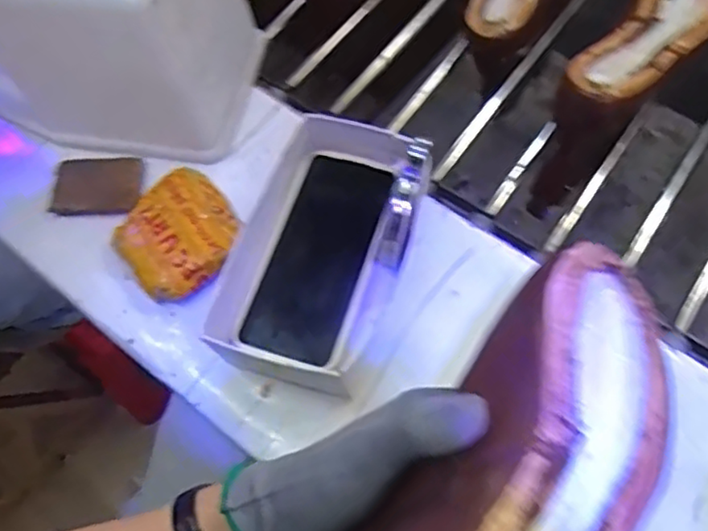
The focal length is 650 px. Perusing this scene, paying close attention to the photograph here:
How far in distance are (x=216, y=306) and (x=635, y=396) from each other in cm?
27.1

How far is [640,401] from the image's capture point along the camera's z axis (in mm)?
261

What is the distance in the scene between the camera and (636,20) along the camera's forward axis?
52.7 centimetres

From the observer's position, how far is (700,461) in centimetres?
39.8

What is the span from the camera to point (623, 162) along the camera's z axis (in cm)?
72.6

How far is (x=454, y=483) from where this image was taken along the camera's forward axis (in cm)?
23.3

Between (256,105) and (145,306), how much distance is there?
0.190m

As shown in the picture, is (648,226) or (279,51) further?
(279,51)

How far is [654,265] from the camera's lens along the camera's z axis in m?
0.654

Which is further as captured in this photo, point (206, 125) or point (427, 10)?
point (427, 10)

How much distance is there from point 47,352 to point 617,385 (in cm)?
128.9

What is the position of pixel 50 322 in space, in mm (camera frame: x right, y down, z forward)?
(-350, 65, 774)

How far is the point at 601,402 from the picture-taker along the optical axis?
0.249 m

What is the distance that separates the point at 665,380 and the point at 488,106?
0.359 m

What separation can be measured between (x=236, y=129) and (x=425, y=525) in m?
0.397

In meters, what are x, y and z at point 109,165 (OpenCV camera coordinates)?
(-0.198, -0.082, 0.542)

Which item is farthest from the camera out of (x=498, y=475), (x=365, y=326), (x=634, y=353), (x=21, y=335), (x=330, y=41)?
(x=21, y=335)

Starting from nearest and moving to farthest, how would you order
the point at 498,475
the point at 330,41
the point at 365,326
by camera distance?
the point at 498,475
the point at 365,326
the point at 330,41

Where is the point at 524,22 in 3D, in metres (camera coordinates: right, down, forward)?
(0.153, -0.220, 0.573)

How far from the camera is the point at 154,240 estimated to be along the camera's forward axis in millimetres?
492

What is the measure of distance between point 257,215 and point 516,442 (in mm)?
272

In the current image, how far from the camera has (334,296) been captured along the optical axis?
0.462m
